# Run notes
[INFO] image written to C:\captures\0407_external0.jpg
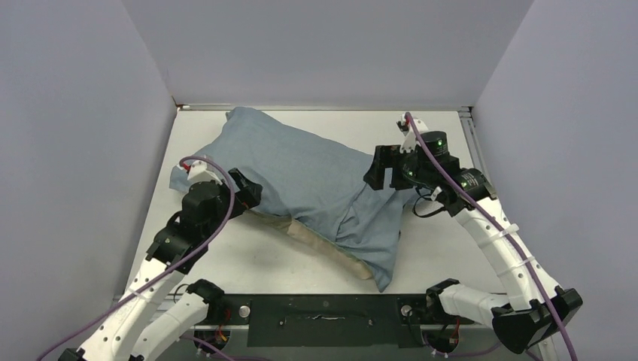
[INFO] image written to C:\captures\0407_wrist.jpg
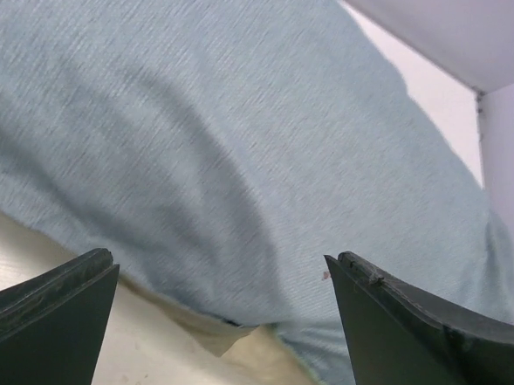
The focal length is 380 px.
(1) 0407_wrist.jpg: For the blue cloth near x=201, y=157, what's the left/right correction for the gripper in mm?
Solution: 17 mm left
